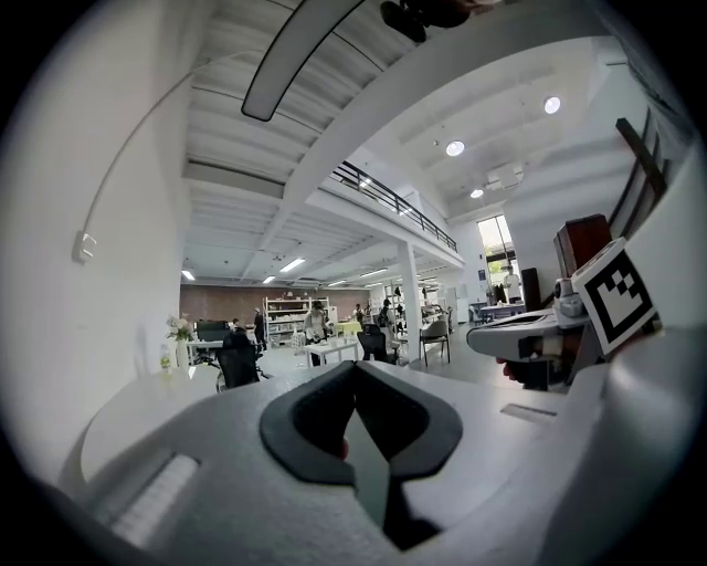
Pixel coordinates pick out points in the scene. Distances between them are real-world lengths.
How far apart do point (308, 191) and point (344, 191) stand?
69.5cm

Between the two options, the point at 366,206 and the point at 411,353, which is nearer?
the point at 366,206

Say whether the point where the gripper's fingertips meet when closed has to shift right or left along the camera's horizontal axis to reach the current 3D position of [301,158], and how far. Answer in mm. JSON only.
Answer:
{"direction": "left", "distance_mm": 520}

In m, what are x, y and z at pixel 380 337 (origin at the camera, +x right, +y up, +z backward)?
(0.436, -0.861, -2.464)

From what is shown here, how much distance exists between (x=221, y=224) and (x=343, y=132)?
2.513m

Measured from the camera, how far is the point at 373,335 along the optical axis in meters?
2.524

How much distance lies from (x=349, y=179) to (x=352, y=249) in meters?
1.681

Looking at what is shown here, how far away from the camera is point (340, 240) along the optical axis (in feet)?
11.899

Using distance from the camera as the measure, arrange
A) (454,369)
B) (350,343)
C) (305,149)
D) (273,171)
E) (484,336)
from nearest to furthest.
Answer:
(484,336)
(305,149)
(273,171)
(454,369)
(350,343)

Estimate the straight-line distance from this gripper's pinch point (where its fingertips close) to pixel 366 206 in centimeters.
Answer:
262.2

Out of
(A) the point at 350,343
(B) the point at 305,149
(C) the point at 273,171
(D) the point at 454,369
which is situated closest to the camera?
(B) the point at 305,149

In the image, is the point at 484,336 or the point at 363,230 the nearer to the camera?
the point at 484,336

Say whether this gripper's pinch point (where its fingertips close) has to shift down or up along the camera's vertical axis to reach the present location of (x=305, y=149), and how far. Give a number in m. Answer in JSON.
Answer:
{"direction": "up", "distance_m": 1.295}

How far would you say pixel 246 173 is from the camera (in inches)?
55.95

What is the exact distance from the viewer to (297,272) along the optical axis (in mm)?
4862

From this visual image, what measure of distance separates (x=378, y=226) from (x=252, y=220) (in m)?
2.092

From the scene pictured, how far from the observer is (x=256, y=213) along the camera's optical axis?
2.235 m

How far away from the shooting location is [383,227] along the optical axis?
9.082 ft

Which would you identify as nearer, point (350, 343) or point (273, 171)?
point (273, 171)

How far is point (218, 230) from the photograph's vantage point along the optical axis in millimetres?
2451

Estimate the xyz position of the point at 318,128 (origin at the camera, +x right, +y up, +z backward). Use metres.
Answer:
(-0.281, 1.288, -1.086)

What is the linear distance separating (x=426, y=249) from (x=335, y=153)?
3455mm

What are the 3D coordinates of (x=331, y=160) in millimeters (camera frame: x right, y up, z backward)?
(-174, 1040, -1234)

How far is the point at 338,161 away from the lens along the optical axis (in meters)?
1.222

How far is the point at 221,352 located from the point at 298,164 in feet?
7.572

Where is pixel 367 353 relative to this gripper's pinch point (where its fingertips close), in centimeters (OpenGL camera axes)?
(24.3, -113.7, -252.3)

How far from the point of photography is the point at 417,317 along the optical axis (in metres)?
2.998
